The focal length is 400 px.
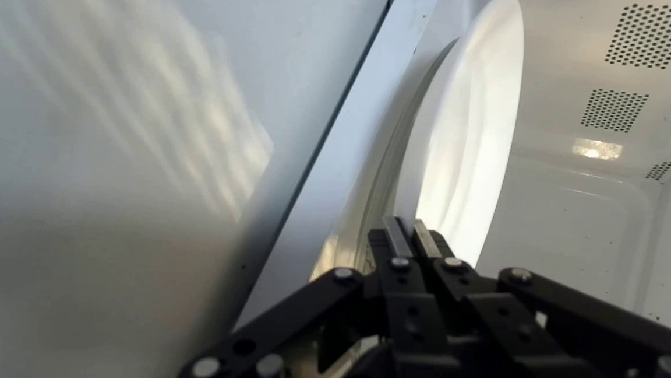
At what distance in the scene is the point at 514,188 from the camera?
452mm

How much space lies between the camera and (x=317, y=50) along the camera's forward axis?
0.736ft

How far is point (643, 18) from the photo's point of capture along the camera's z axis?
27.3cm

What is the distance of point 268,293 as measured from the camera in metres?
0.201

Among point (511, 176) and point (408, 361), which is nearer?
point (408, 361)

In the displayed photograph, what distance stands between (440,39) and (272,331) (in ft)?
0.723

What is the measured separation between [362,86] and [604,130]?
0.919 ft

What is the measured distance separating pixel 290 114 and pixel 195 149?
0.219ft

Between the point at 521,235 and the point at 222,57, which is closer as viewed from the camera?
the point at 222,57

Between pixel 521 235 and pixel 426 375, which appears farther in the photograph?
pixel 521 235

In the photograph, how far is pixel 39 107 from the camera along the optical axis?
11.2 cm

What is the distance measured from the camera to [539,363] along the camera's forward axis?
7.8 cm

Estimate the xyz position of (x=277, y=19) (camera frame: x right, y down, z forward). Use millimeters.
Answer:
(-28, -80, 189)

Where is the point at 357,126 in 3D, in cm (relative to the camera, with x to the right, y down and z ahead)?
(1.3, -3.5, 22.6)

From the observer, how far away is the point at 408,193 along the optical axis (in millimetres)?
175

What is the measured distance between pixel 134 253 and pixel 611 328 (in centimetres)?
15.5

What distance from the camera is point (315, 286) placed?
114mm
